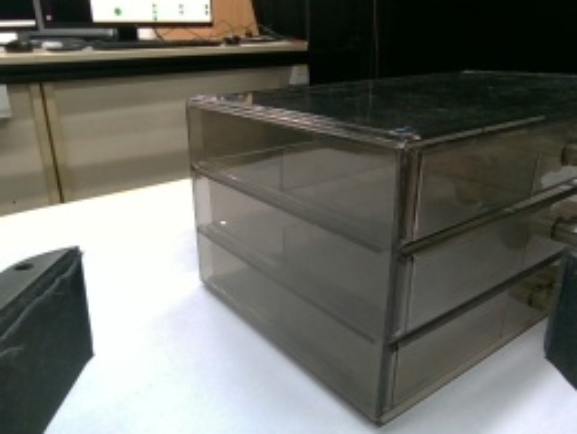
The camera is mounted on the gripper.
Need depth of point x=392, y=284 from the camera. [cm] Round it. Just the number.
16
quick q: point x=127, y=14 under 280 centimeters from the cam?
yep
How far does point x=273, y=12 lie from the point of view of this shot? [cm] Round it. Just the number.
143
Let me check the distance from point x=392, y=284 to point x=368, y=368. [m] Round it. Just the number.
0.04
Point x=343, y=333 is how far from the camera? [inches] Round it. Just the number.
7
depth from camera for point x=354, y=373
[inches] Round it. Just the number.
7
